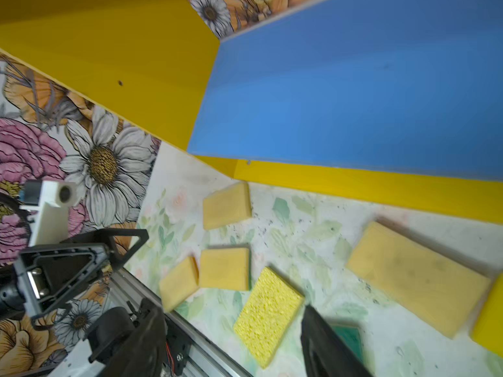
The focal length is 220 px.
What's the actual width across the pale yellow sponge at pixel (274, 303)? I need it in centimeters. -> 7.6 centimeters.
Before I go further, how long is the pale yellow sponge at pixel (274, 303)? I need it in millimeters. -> 120 millimeters.
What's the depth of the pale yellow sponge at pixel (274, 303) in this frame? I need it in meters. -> 0.346 meters.
